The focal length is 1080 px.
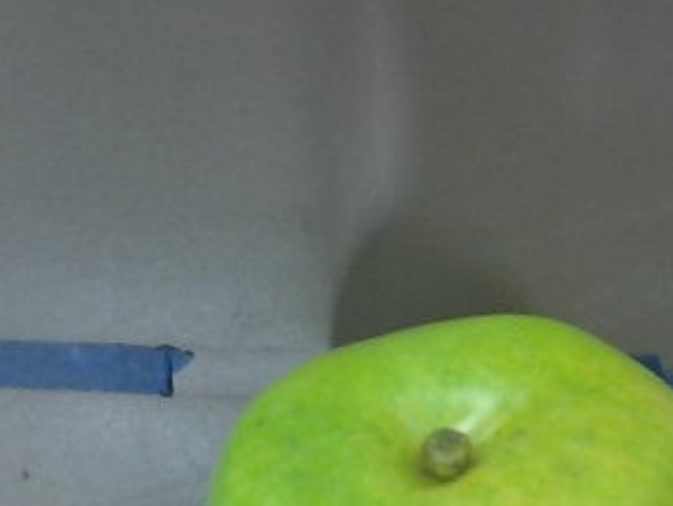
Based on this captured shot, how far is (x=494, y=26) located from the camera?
17.8 cm

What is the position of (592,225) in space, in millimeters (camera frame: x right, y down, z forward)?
(45, -5, 186)

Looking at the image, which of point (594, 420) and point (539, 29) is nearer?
point (594, 420)

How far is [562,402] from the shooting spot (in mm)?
152

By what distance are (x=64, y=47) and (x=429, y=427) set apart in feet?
0.307

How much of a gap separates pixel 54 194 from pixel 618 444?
0.367 feet

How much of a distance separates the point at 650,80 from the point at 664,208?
2.2 cm

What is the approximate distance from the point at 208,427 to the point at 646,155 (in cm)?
9.7

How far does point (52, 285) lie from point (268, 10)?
0.067 meters

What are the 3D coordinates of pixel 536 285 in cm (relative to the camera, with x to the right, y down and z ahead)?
(3.6, 0.6, 19.1)

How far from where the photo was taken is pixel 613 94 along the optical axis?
178 mm

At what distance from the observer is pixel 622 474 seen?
140mm

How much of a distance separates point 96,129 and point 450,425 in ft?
0.281

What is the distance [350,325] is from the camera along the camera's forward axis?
0.655ft

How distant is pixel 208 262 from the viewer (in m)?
0.200

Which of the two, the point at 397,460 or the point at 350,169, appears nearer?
the point at 397,460

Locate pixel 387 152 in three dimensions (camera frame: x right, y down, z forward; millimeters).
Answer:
(9, -17, 188)

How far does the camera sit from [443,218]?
7.48 inches

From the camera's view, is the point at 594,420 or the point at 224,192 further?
the point at 224,192

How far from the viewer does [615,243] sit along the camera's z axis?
186mm

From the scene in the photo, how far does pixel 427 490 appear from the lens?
0.471ft
